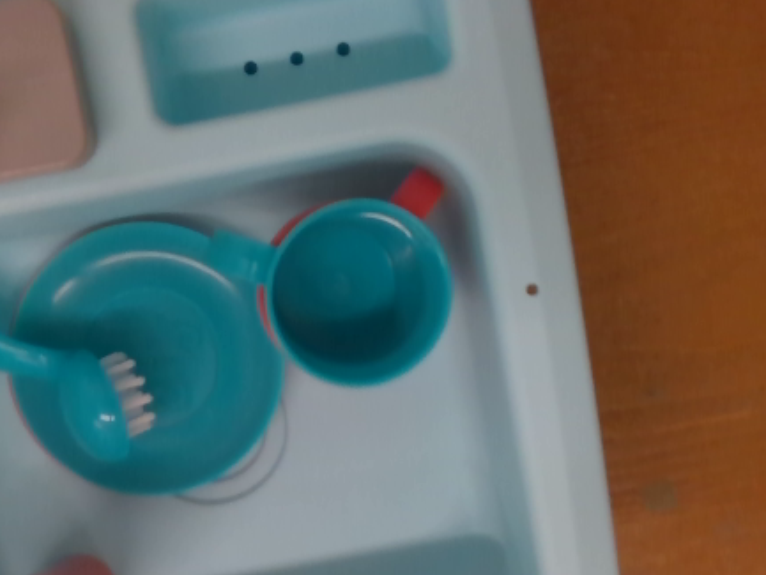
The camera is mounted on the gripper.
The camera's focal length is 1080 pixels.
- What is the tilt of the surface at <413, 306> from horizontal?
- 74 degrees
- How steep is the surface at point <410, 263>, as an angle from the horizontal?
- 72 degrees
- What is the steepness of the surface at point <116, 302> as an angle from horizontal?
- 5 degrees
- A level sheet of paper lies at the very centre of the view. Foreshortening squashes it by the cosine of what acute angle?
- 6 degrees
